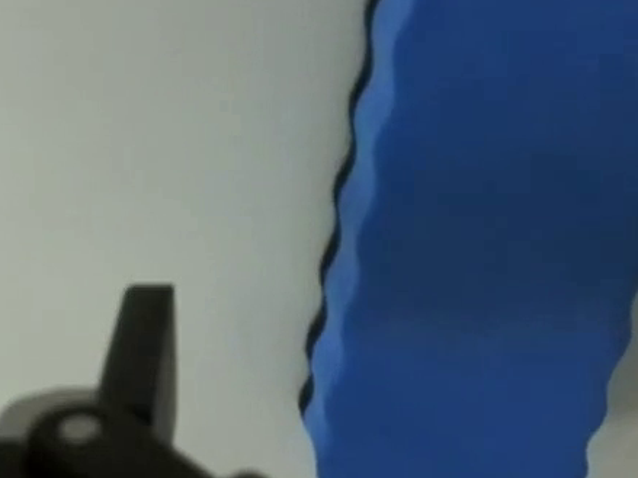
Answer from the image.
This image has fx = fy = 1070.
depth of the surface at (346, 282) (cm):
18.0
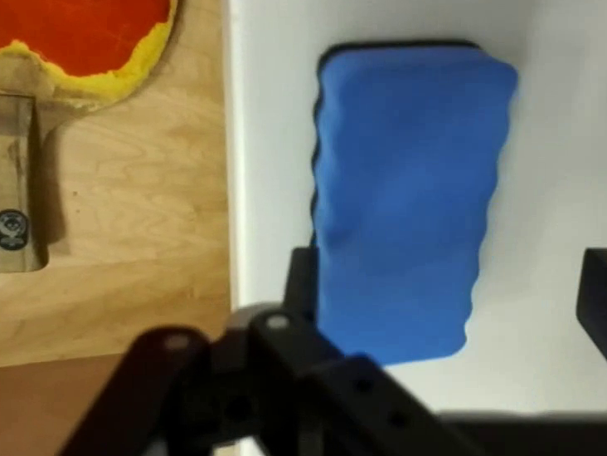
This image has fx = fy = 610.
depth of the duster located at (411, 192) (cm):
18.3
